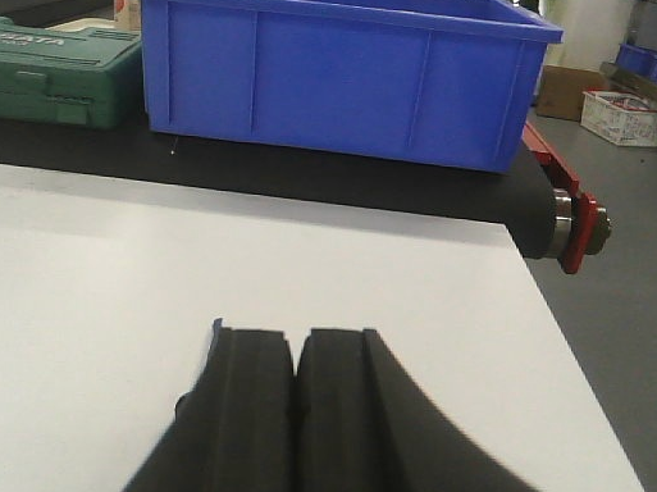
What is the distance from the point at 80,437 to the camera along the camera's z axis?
14.94 inches

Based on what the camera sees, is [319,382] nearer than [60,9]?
Yes

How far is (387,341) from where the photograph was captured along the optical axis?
0.51 metres

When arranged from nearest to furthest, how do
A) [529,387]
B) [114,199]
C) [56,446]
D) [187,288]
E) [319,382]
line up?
1. [319,382]
2. [56,446]
3. [529,387]
4. [187,288]
5. [114,199]

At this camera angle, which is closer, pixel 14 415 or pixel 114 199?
pixel 14 415

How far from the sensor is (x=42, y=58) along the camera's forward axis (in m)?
0.74

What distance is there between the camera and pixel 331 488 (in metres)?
0.08

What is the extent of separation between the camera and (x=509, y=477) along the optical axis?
80 mm

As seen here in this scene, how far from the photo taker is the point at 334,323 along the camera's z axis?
52.0 centimetres

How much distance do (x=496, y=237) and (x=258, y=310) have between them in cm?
30.2

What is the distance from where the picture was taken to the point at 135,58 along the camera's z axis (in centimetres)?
81.0

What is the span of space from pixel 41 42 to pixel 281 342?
0.83m

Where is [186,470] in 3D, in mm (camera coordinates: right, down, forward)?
(-17, 27, 79)

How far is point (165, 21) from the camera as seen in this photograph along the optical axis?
689mm

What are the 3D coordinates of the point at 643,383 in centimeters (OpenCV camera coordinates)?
(80.1, 34.9, 169.2)

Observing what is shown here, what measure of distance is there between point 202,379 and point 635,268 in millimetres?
2438

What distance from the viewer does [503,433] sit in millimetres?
429

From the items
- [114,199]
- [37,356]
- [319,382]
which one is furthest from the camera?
[114,199]

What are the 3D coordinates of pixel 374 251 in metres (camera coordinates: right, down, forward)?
(0.046, 0.005, 0.637)

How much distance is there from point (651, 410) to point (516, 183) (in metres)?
1.12

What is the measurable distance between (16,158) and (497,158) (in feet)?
1.84

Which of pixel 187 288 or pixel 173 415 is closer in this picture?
pixel 173 415

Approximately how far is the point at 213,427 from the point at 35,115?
754 millimetres
